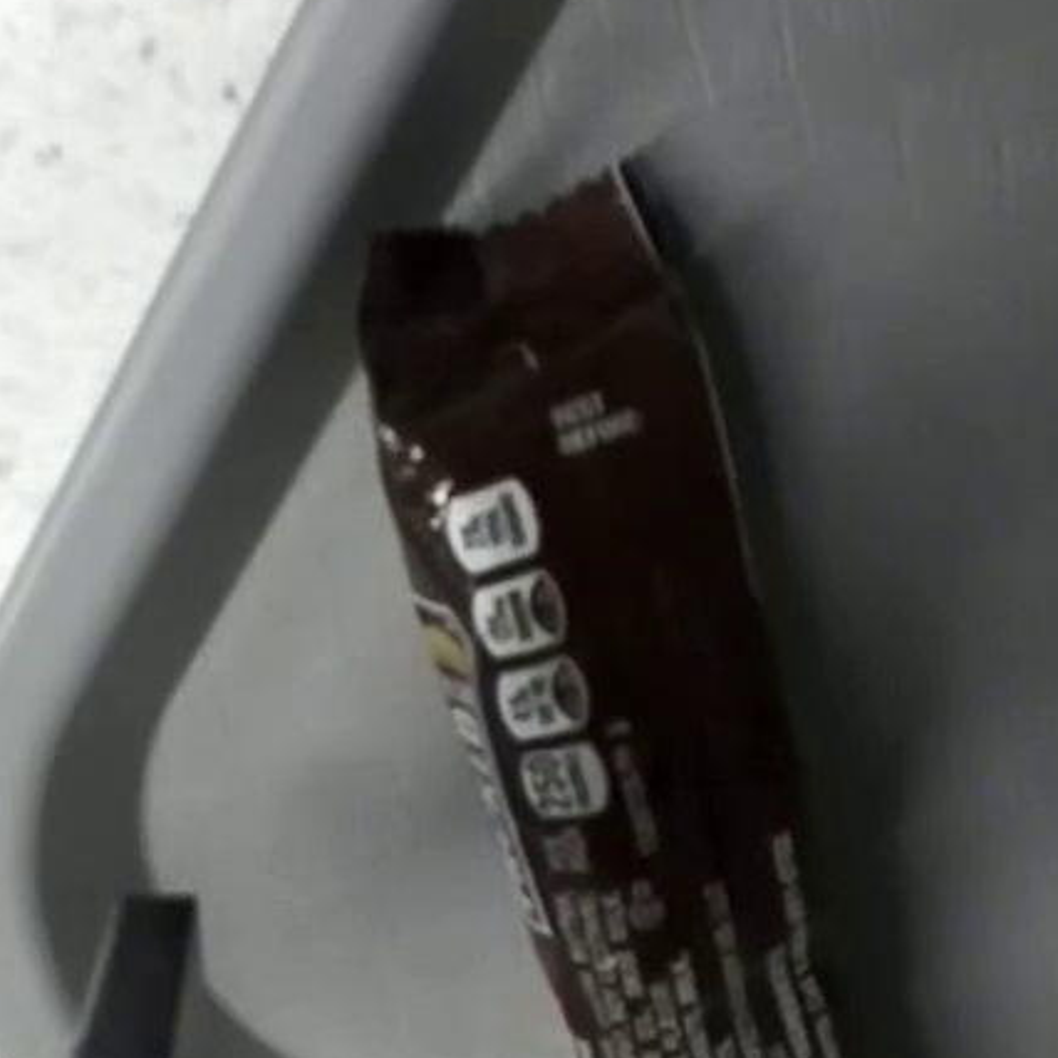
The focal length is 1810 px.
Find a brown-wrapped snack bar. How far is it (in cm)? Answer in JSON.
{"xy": [640, 801], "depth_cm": 17.1}
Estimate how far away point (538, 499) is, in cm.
16.2
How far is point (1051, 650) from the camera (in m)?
0.190
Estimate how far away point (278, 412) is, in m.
0.183
